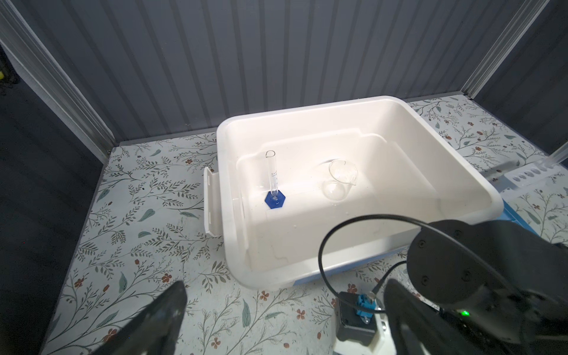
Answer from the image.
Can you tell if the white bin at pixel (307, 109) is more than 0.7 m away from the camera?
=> nope
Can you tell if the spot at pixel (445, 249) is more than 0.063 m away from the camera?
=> yep
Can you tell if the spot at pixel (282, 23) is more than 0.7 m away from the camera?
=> nope
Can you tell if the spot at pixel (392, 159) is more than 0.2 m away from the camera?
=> yep
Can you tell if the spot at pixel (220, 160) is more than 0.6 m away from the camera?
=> nope
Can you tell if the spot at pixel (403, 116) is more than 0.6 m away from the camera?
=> nope
